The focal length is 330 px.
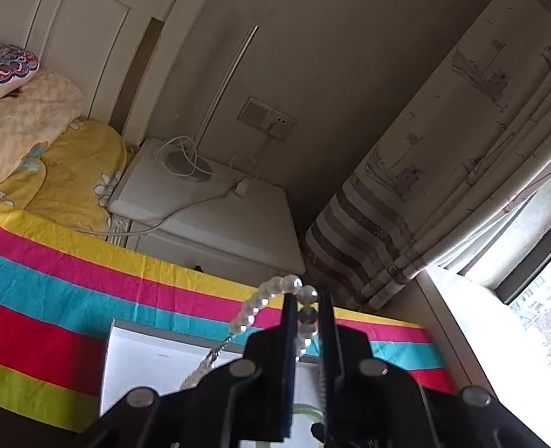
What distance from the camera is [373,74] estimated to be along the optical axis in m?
0.975

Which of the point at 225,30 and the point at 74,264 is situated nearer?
the point at 74,264

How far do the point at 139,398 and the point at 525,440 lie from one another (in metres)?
0.085

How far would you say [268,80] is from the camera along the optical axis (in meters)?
0.968

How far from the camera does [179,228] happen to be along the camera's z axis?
0.763 meters

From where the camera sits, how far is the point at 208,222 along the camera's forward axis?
2.710 ft

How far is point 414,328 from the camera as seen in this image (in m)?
0.642

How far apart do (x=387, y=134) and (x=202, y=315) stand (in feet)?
2.366

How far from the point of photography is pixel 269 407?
72 millimetres

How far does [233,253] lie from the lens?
80.7 cm

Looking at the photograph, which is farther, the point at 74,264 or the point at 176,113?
the point at 176,113

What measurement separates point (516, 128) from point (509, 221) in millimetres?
267

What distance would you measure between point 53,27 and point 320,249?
1.086 metres

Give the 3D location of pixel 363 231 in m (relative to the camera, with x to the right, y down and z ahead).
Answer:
(0.243, 0.021, 0.904)

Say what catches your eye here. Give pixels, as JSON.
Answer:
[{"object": "pearl necklace", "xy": [280, 289]}]

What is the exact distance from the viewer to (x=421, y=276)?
2.448ft

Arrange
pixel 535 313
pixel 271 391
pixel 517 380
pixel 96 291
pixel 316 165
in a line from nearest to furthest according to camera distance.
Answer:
pixel 271 391
pixel 96 291
pixel 517 380
pixel 535 313
pixel 316 165

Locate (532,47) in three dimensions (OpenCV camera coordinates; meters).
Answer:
(0.663, -0.474, 0.585)
